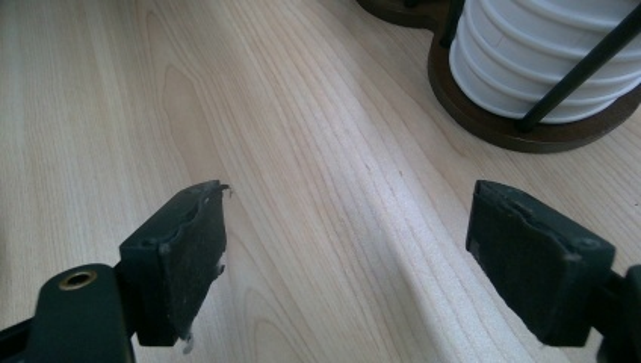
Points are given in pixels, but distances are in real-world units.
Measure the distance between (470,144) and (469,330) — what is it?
3.63 inches

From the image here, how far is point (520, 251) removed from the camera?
7.2 centimetres

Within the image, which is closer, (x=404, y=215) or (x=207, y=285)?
(x=207, y=285)

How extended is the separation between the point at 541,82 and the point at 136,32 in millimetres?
255

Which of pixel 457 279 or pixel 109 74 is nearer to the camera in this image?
pixel 457 279

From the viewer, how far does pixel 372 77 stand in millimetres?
198

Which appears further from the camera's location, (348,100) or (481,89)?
(348,100)

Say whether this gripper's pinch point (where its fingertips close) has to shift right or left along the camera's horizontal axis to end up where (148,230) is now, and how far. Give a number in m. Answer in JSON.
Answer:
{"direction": "left", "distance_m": 0.045}

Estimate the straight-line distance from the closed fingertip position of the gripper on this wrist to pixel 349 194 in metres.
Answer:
0.060

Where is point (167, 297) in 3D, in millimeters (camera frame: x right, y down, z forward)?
(-31, 24, 67)

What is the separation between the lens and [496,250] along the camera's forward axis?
0.268 ft

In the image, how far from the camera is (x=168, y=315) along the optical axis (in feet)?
0.223

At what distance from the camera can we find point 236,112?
0.200m

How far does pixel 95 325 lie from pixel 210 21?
0.751 ft

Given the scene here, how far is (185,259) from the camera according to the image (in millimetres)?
73

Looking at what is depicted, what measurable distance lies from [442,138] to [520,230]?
114mm

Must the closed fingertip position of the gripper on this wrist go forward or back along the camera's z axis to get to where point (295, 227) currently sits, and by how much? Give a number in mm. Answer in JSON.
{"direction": "forward", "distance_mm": 56}

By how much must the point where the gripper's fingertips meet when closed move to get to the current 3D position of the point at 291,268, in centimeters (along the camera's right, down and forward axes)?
(-2.3, 3.6, 4.8)

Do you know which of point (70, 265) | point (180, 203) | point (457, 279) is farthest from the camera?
point (70, 265)

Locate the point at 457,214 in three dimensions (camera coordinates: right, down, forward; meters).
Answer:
(0.068, 0.016, 0.162)

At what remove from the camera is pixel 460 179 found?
0.168 meters

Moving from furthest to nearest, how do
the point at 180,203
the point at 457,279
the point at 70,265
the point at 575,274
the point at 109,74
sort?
the point at 109,74
the point at 70,265
the point at 457,279
the point at 180,203
the point at 575,274

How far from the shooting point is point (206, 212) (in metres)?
0.085

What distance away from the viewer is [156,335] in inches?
2.73

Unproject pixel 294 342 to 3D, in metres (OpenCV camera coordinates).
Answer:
(-0.012, 0.073, 0.148)

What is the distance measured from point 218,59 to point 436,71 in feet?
0.453

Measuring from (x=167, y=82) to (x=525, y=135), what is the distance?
213 mm
